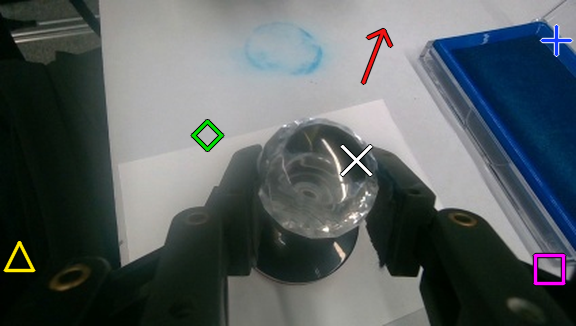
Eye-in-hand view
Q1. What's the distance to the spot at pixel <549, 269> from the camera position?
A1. 14 centimetres

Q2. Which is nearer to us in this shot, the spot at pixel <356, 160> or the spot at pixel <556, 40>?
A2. The spot at pixel <356, 160>

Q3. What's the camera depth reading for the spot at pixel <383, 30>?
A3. 20 centimetres

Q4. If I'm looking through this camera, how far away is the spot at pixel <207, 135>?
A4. 15 centimetres

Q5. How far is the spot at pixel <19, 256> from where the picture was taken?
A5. 15 centimetres

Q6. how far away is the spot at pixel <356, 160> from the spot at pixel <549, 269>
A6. 12 centimetres

